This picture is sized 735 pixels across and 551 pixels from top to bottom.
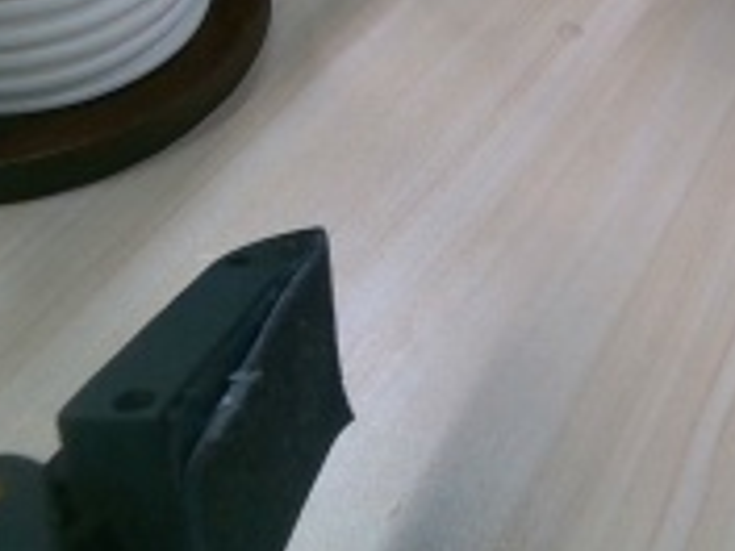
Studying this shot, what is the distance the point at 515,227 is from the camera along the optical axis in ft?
0.588

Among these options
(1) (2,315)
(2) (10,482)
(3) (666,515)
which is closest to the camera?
(2) (10,482)

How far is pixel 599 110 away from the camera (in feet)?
0.645

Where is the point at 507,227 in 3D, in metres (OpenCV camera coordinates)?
(0.028, -0.009, 0.179)

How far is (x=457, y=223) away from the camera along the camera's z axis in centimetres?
18.0

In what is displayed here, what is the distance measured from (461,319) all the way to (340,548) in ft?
0.149

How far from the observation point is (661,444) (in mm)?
154

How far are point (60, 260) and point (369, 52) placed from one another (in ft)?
0.252

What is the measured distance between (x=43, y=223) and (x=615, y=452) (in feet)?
0.362

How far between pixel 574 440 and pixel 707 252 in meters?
0.051

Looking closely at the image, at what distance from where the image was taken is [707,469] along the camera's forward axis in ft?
0.498

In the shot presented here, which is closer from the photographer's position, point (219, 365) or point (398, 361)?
point (219, 365)

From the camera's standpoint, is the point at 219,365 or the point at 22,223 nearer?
the point at 219,365

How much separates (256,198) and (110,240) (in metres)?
0.027

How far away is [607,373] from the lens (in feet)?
0.531

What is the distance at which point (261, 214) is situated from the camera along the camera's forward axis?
0.181 metres

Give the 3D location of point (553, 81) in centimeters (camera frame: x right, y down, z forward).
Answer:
(4.2, -4.4, 20.1)

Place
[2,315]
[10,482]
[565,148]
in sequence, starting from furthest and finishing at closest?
[565,148]
[2,315]
[10,482]

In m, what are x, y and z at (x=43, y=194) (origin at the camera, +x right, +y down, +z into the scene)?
(-0.057, -0.015, 0.181)

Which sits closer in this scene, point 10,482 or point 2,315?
point 10,482

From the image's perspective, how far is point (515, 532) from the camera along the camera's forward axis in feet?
0.483

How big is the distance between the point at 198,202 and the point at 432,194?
4.4cm

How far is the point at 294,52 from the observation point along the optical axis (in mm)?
204
